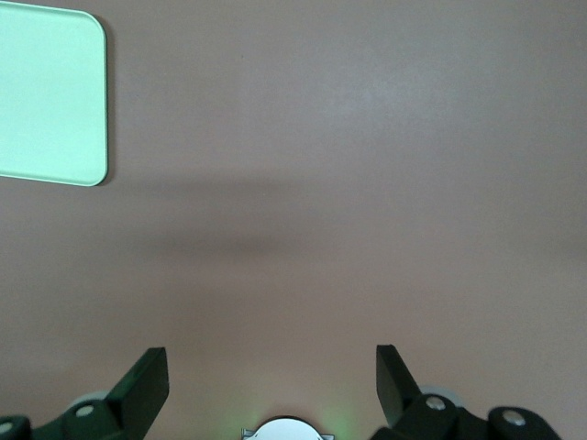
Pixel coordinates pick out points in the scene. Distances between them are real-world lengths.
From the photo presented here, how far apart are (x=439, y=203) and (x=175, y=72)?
0.460m

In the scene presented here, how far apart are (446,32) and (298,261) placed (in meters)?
0.413

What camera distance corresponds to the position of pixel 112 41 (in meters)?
0.535

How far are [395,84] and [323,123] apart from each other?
0.121 metres

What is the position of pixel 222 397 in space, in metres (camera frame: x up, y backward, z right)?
(-0.336, -0.673, -0.140)

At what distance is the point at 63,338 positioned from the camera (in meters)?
0.663

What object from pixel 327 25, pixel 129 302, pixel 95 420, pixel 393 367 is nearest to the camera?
pixel 95 420

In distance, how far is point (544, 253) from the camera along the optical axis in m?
0.574

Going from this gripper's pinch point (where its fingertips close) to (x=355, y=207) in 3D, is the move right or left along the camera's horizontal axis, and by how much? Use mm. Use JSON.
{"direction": "right", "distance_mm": 107}

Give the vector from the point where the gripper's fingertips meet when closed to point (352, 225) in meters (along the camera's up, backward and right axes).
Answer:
(0.052, -0.417, 0.104)

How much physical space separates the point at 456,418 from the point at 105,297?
2.193ft

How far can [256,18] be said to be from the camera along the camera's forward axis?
0.518 meters

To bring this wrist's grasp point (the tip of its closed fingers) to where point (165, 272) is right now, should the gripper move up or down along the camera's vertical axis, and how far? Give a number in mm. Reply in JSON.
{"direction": "down", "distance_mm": 30}

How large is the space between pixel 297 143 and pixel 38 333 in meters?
0.601

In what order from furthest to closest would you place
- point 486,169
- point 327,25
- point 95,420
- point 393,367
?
1. point 486,169
2. point 327,25
3. point 393,367
4. point 95,420

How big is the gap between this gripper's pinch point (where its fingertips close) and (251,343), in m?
0.509

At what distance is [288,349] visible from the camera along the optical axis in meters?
0.641

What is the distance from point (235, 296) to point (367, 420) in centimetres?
34.7

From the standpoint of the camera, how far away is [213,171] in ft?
1.879

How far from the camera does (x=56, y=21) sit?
0.536 metres

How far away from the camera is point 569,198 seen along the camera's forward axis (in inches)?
21.73

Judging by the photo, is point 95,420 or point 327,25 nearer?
point 95,420

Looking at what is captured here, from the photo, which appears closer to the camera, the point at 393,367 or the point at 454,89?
the point at 393,367

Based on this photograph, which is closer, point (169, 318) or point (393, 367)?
point (393, 367)

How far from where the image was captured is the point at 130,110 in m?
0.557

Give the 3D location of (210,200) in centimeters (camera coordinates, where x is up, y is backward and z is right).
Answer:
(3.5, -58.4, -14.0)

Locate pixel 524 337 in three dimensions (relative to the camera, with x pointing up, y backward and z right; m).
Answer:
(-0.202, -0.610, 0.396)
